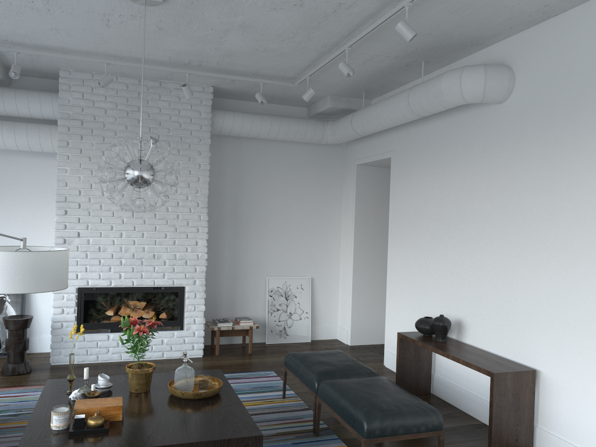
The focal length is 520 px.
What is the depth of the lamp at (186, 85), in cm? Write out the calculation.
Opposite edges: (186, 73), (192, 97)
Actual span ≈ 25.2 cm
Apparent span = √((192 - 186)² + (97 - 73)²) = 25 px
Distance from the camera = focal length × actual span / apparent span = 520 × 25.2 / 25 = 524.2 cm
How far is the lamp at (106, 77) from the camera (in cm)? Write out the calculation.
Opposite edges: (108, 63), (100, 87)
Actual span ≈ 24.6 cm
Apparent span = √((108 - 100)² + (87 - 63)²) = 25 px
Distance from the camera = focal length × actual span / apparent span = 520 × 24.6 / 25 = 511.7 cm
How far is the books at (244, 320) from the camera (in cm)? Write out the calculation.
Opposite edges: (235, 321), (252, 320)
Actual span ≈ 21.7 cm
Apparent span = √((252 - 235)² + (321 - 320)²) = 17 px
Distance from the camera = focal length × actual span / apparent span = 520 × 21.7 / 17 = 663.8 cm
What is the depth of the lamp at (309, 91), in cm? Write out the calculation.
Opposite edges: (309, 77), (303, 99)
Actual span ≈ 24.0 cm
Apparent span = √((309 - 303)² + (99 - 77)²) = 23 px
Distance from the camera = focal length × actual span / apparent span = 520 × 24.0 / 23 = 542.6 cm
